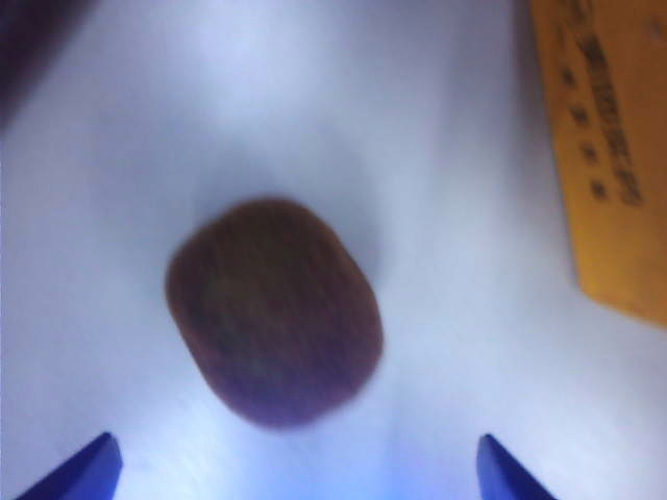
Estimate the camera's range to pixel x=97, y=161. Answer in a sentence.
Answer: It's 16.0 centimeters away.
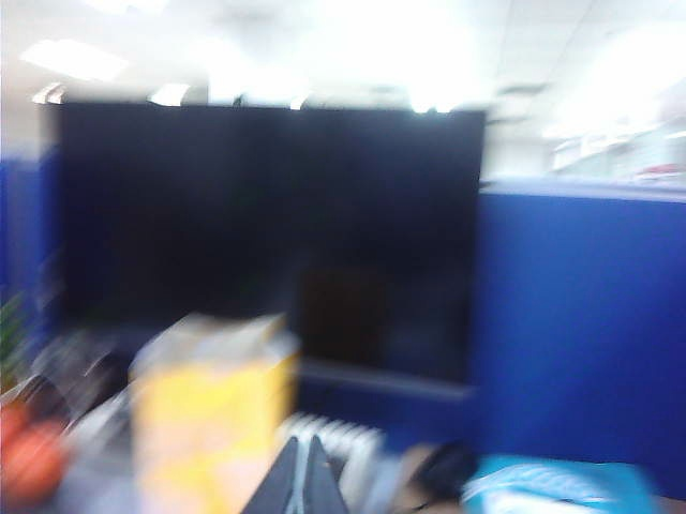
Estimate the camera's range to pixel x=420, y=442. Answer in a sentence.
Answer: It's 76.2 centimeters away.
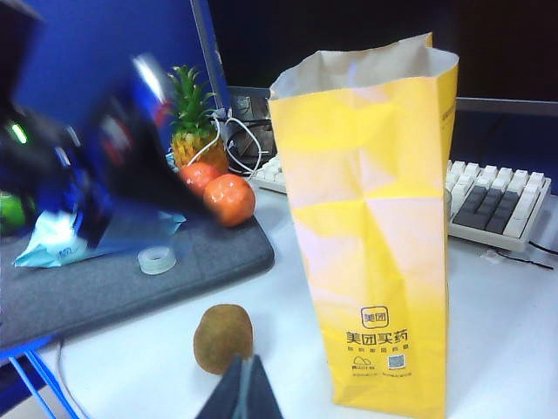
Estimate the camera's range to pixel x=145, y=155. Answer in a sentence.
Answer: It's 26.1 centimeters away.
